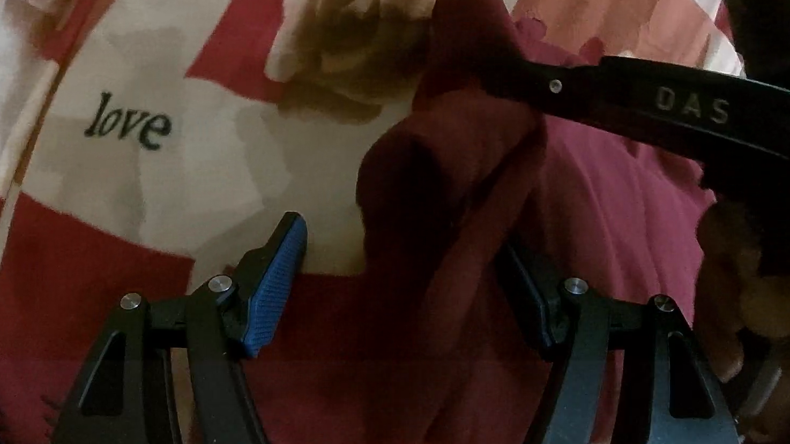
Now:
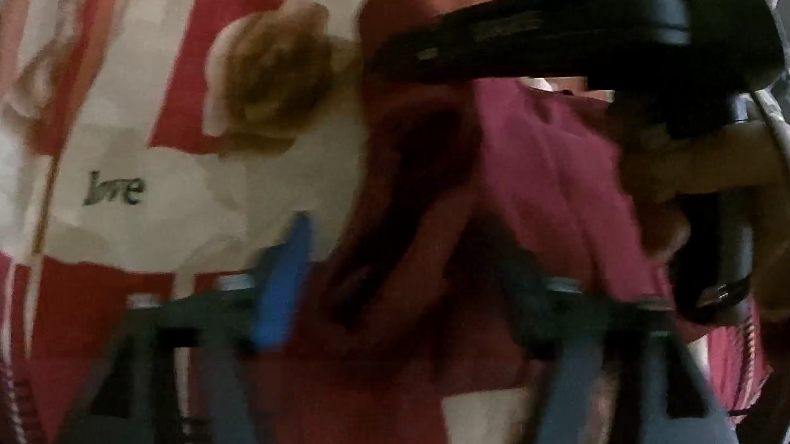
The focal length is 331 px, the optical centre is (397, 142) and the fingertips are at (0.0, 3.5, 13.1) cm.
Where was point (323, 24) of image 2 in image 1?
out of view
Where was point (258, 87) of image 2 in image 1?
[343, 33]
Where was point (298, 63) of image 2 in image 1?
[395, 18]
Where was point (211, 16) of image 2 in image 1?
out of view
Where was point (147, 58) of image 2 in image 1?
out of view
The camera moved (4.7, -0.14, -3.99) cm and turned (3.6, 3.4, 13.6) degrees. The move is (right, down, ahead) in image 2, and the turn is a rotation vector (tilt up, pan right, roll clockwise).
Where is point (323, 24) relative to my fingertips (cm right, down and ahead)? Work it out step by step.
Match in image 1: out of view, so can't triangulate
Depth ≈ 25.1 cm
Right of the camera ≈ -5.9 cm
Down from the camera ≈ -9.5 cm
From the fingertips = (right, down, depth) - fingertips = (-5.9, -9.5, 25.1) - (0.0, 3.5, 13.1) = (-5.9, -13.0, 12.0) cm
Would closing now pinch that exact spot? no
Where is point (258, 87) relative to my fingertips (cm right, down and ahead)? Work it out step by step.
Match in image 1: (343, 33)
Lens distortion: too large to triangulate
Depth ≈ 22.8 cm
Right of the camera ≈ -10.3 cm
Down from the camera ≈ -4.0 cm
From the fingertips = (right, down, depth) - fingertips = (-10.3, -4.0, 22.8) - (0.0, 3.5, 13.1) = (-10.3, -7.5, 9.7) cm
Would closing now pinch that exact spot? no
